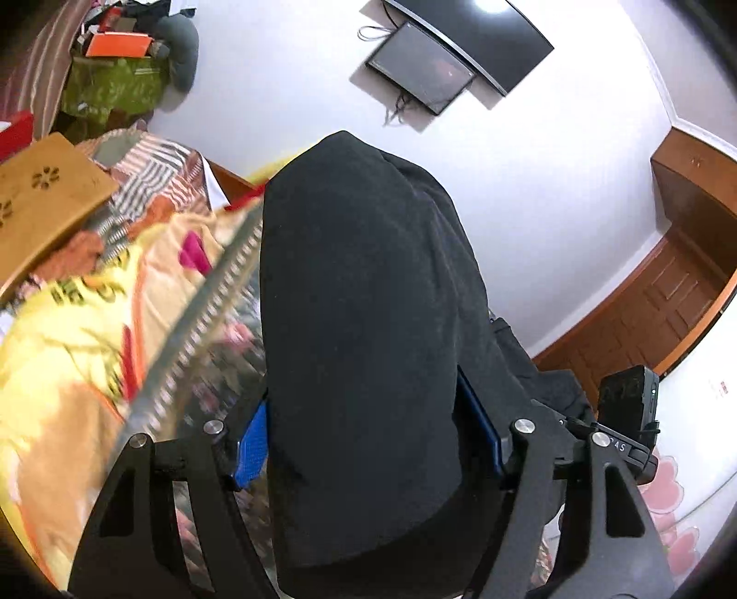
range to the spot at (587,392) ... 1.462 meters
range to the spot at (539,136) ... 1.060 meters
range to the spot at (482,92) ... 0.956 meters
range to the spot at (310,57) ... 0.866 meters
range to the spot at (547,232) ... 1.419 meters
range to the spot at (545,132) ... 1.041 meters
